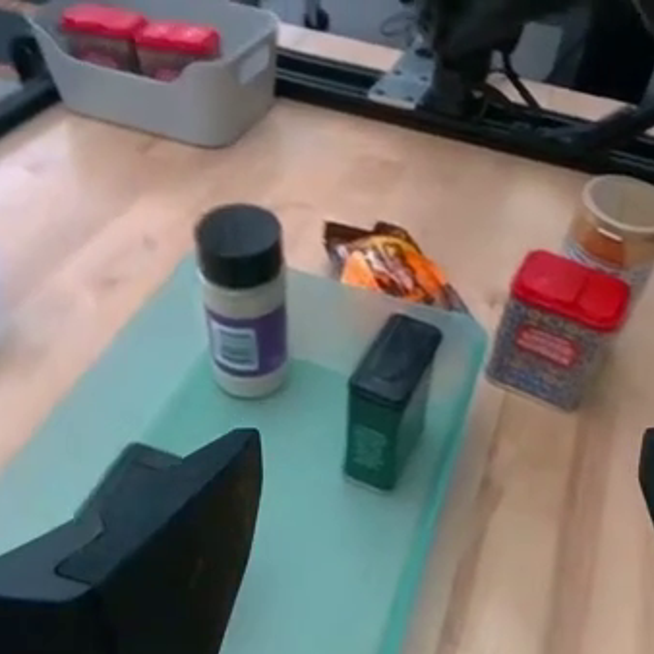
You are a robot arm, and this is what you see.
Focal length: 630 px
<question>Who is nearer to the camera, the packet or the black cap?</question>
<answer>black cap</answer>
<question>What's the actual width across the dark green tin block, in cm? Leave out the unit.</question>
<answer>3.0</answer>
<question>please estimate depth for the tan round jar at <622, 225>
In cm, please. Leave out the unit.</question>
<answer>35.4</answer>
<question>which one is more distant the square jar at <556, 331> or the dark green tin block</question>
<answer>square jar</answer>
